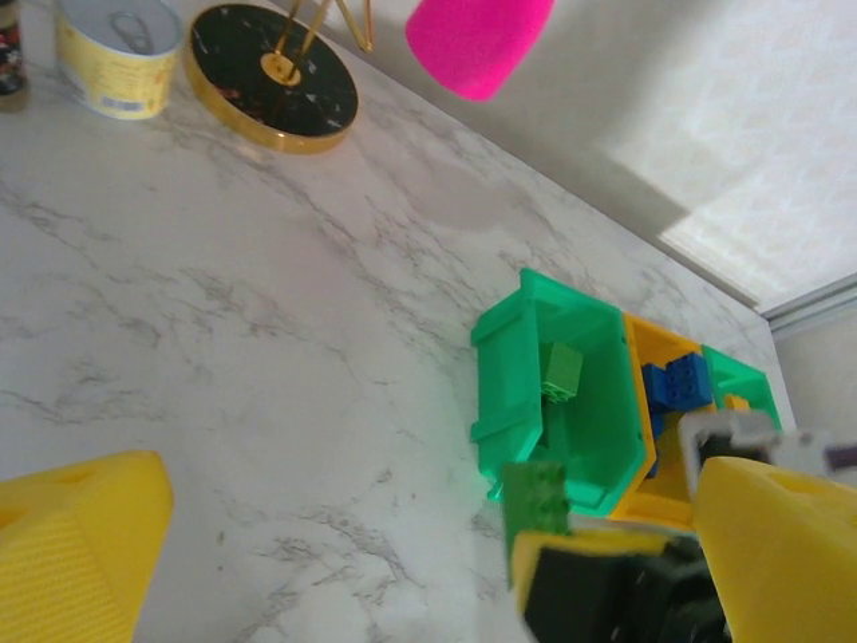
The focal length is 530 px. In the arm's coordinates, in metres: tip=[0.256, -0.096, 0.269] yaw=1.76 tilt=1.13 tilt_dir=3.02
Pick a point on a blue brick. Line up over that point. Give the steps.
Blue brick: at (688, 385)
Where the gripper would land: (172, 569)
Offset right in the image ~ 0.381 m
Offset up in the image ~ 0.168 m
Image right, in the arm's axes = (cos(yaw), sin(yaw)) = (cos(1.76), sin(1.76)) = (-0.188, 0.982)
Image up, in the arm's axes = (-sin(yaw), cos(yaw)) = (-0.982, -0.188)
Move = offset right * image right + offset up * image up = 0.381 * (-0.188, 0.982) + 0.168 * (-0.982, -0.188) = (-0.237, 0.343) m
Target = tip + move = (0.256, -0.096) + (-0.237, 0.343) = (0.019, 0.247) m
Length of the move = sqrt((-0.237)**2 + 0.343**2) = 0.417 m
Lined up already (within 0.02 m)? 0.417 >= 0.02, so no
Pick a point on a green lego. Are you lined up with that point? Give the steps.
Green lego: at (560, 362)
Where the gripper would land: (172, 569)
Offset right in the image ~ 0.252 m
Offset up in the image ~ 0.169 m
Image right, in the arm's axes = (cos(yaw), sin(yaw)) = (cos(1.76), sin(1.76)) = (-0.188, 0.982)
Image up, in the arm's axes = (-sin(yaw), cos(yaw)) = (-0.982, -0.188)
Move = offset right * image right + offset up * image up = 0.252 * (-0.188, 0.982) + 0.169 * (-0.982, -0.188) = (-0.213, 0.216) m
Target = tip + move = (0.256, -0.096) + (-0.213, 0.216) = (0.043, 0.120) m
Length of the move = sqrt((-0.213)**2 + 0.216**2) = 0.303 m
Lined up (within 0.02 m)? 0.303 >= 0.02, so no
